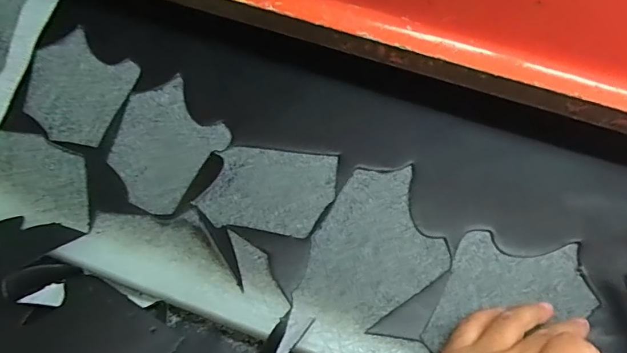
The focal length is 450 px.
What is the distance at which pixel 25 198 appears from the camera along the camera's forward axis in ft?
1.180

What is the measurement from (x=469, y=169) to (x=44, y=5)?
0.453 meters

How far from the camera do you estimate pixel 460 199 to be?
1.254 feet

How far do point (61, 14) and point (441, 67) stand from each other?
1.237 feet

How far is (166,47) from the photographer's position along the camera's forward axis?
44.3 cm

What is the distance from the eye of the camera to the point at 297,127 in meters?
0.409

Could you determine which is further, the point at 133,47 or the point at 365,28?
the point at 133,47

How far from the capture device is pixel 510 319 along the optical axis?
30.6 cm

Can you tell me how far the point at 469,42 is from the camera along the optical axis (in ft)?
1.204

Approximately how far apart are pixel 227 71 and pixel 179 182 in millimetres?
124

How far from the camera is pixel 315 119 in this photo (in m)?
0.413

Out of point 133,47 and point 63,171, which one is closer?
point 63,171

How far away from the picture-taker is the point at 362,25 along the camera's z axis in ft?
1.239

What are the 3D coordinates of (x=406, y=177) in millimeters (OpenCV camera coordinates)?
(80, 1, 390)

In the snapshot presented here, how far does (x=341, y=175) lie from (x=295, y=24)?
136mm

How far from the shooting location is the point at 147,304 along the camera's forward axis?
0.353 meters

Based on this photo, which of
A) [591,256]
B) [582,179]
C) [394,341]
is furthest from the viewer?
[582,179]

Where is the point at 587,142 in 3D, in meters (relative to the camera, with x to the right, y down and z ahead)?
(0.247, -0.031, 0.404)

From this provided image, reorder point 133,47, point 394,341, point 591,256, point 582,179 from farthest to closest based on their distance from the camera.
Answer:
point 133,47 → point 582,179 → point 591,256 → point 394,341

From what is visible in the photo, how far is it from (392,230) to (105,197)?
23.5 centimetres

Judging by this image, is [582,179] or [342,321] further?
[582,179]

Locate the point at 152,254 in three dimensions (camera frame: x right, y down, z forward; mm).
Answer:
(-124, 60, 346)

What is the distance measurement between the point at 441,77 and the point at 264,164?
0.553ft
